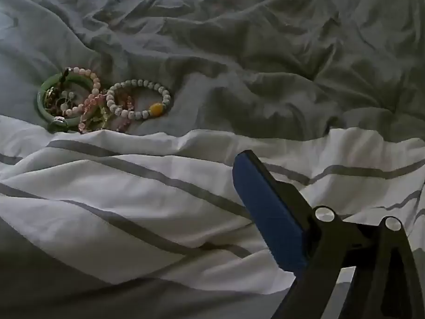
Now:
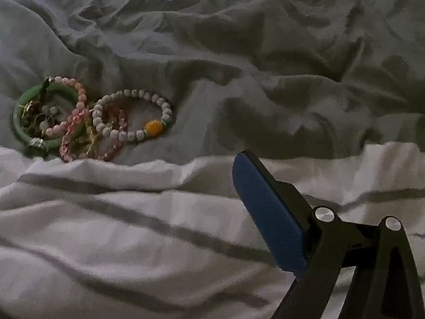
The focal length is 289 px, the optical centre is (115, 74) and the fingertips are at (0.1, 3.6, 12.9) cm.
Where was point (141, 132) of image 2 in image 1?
[146, 112]
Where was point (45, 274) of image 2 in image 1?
[75, 216]
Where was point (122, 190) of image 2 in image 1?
[132, 153]
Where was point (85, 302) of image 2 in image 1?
[109, 236]
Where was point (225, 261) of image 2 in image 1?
[216, 210]
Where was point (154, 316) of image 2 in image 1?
[159, 254]
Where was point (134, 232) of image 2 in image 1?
[144, 182]
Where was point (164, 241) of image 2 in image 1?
[167, 190]
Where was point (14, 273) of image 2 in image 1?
[49, 216]
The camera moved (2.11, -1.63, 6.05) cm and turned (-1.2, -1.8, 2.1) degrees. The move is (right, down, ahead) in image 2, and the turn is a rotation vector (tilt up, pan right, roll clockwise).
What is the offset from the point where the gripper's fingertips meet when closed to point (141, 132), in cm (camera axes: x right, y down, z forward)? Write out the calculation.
Same point in image 1: (146, 112)
Lens distortion: small
With the camera's turn undone = (146, 112) rotated by (1.2, 1.8, -2.1) degrees = (156, 105)
Shift in y = 105 − 132 = -27 px
Pixels from centre = 105 − 74 = 31 px
Depth = (focal length × move down − pixels from centre × move ahead) / shift = (289 × (-1.63) − 31 × 6.05) / (-27) = (-471.07 − 187.55) / (-27) = -658.62 / (-27) = 24.4 cm
Right of the camera = (x − centre x) × depth / focal length = (141 − 115) × 24.4 / 289 = 2.2 cm
Down from the camera = (y − centre y) × depth / focal length = (132 − 74) × 24.4 / 289 = 4.9 cm
From the fingertips = (right, down, depth) − fingertips = (2.2, 4.9, 24.4) − (0.1, 3.6, 12.9) = (2.1, 1.3, 11.5) cm
Would closing now pinch that exact spot? no
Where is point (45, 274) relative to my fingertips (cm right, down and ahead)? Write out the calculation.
Same point in image 1: (75, 216)
Lens distortion: too large to triangulate
Depth by eye ≈ 13.3 cm
Right of the camera ≈ -4.1 cm
Down from the camera ≈ 11.6 cm
From the fingertips = (right, down, depth) − fingertips = (-4.1, 11.6, 13.3) − (0.1, 3.6, 12.9) = (-4.2, 8.0, 0.4) cm
Would closing now pinch that exact spot? no
